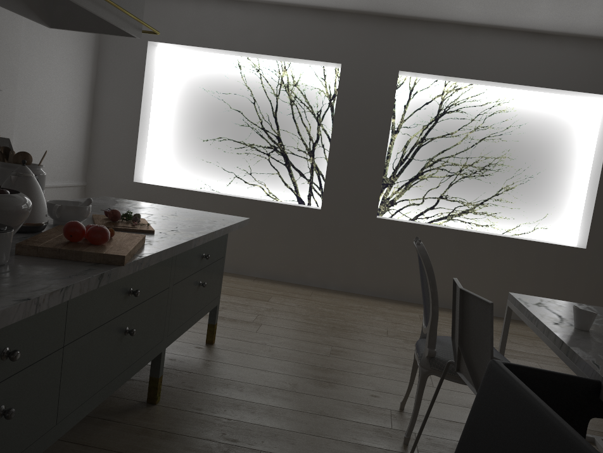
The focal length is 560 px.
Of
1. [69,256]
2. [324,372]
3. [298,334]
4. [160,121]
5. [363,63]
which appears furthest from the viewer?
[160,121]

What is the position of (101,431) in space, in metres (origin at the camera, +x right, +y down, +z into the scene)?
(-0.74, 0.75, 2.07)

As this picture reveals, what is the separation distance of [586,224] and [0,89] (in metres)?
4.64

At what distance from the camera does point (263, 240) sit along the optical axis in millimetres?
5034

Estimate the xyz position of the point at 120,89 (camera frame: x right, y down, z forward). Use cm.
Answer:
(-164, -123, 507)

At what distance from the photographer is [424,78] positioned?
511 centimetres

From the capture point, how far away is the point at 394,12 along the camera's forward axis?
456 cm

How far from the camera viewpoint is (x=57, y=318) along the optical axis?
1455 millimetres

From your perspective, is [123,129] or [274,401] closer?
[274,401]

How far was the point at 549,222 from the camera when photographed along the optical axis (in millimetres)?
5091

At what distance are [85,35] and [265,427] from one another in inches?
154

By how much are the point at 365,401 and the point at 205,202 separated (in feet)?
9.40

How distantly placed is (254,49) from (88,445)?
3.73 metres

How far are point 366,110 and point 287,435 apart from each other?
321 cm

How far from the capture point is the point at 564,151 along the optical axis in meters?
5.02

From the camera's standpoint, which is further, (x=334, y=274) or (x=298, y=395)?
(x=334, y=274)

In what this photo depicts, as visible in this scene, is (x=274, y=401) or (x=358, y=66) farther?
(x=358, y=66)

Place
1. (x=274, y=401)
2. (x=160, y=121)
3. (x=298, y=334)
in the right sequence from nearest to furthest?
1. (x=274, y=401)
2. (x=298, y=334)
3. (x=160, y=121)

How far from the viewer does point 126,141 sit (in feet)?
16.8

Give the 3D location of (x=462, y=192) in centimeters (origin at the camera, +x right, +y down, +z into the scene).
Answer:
(148, -31, 516)

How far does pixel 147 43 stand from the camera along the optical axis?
16.4ft

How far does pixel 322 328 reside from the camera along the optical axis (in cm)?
375

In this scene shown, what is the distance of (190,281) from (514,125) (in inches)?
144
